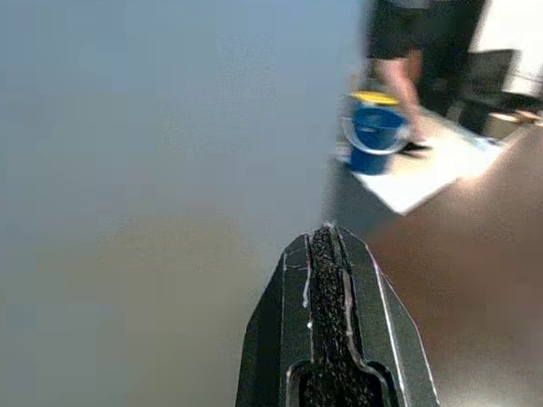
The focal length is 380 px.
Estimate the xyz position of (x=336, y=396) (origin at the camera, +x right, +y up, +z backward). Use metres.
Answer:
(0.010, -0.031, -0.063)

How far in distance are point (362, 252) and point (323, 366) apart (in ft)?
0.100

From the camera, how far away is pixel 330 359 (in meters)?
0.064

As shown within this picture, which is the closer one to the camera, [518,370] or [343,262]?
[343,262]

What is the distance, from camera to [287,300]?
0.075 metres

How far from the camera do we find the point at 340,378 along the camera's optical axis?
6.3 centimetres

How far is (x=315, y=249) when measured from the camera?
0.294ft

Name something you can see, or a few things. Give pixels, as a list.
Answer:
- grey wall [145,179]

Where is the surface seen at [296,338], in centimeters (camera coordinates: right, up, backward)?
(0.4, -2.4, -6.8)

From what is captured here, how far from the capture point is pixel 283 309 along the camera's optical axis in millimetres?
73

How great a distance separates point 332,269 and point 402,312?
0.62 inches

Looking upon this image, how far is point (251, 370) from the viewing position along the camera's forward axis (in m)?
0.070

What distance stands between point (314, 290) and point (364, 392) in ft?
0.068

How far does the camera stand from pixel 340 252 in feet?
0.285

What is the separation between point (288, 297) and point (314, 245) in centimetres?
1.8

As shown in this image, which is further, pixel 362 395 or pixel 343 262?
pixel 343 262

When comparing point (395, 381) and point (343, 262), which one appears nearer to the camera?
point (395, 381)

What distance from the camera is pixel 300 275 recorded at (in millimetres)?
81
